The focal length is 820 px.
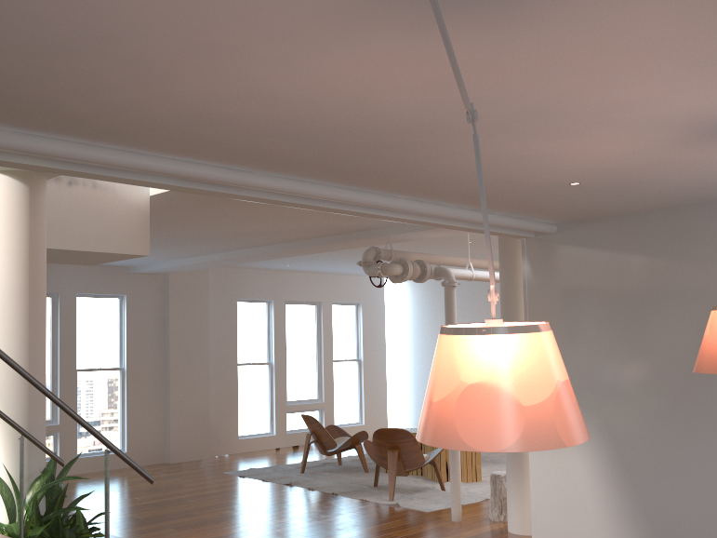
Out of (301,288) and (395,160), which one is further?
(301,288)

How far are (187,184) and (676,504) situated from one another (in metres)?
3.30

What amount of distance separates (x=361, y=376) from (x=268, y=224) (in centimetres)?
734

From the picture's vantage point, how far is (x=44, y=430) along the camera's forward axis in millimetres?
4439

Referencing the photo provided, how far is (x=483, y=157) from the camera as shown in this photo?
3429 mm

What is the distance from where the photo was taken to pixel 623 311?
16.5 feet

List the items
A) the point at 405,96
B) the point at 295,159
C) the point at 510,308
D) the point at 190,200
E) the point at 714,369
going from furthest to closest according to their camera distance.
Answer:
the point at 510,308, the point at 190,200, the point at 295,159, the point at 714,369, the point at 405,96

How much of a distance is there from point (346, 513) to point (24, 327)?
4316 mm

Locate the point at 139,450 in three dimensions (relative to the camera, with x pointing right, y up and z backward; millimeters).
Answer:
(-2990, -2465, -11034)

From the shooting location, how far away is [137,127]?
279 centimetres

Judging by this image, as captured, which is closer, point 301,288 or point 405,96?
point 405,96

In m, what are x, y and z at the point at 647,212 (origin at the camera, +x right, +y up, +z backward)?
(1.70, 0.33, -4.96)

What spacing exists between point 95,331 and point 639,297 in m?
7.85

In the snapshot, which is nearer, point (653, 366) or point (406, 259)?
point (653, 366)

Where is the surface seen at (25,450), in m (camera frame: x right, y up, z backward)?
(-1.78, -0.97, -4.30)

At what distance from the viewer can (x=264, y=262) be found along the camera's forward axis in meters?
11.7

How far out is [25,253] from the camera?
440 centimetres

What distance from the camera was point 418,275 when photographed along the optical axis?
7496 millimetres

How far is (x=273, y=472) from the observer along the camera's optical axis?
10.3m

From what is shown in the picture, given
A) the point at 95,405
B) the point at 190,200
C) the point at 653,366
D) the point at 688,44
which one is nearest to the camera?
the point at 688,44

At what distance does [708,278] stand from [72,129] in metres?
3.53

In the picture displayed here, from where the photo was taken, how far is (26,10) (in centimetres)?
182

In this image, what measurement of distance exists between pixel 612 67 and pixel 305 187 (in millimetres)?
1697
